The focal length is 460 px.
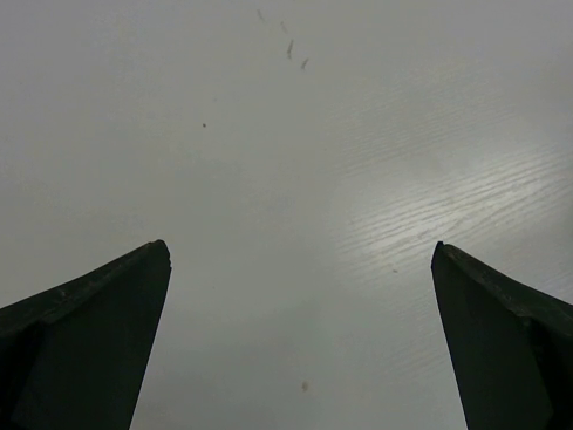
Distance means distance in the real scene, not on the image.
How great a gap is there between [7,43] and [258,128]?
21.5cm

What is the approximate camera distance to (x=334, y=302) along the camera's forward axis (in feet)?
1.119

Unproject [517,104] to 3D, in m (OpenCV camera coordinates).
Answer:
(0.190, -0.090, 0.360)

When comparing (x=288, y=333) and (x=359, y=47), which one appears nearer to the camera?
(x=288, y=333)

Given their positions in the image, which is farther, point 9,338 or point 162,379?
point 162,379

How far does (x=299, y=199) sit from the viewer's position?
0.353 meters

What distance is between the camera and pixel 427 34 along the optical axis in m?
0.371

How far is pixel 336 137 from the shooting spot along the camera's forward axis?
1.181ft

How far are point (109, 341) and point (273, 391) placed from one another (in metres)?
0.243

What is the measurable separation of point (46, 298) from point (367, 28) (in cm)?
34.3

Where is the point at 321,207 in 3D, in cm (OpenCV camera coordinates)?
(2.7, -0.6, 35.2)

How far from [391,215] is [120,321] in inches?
10.37

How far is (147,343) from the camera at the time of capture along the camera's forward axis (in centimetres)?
13.6

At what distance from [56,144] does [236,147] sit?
139 mm

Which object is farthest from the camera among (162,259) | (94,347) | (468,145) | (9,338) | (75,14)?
(75,14)

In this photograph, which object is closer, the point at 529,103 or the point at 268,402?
the point at 268,402

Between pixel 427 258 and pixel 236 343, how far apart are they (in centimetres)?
15.5

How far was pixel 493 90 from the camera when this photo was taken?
0.362m

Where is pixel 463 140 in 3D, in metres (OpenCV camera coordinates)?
(0.142, -0.060, 0.357)

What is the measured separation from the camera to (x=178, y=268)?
0.348 meters

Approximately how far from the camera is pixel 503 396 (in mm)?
93

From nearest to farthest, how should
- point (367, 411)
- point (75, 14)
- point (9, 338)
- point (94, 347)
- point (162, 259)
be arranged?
point (9, 338)
point (94, 347)
point (162, 259)
point (367, 411)
point (75, 14)

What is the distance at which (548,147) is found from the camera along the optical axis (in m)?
0.354
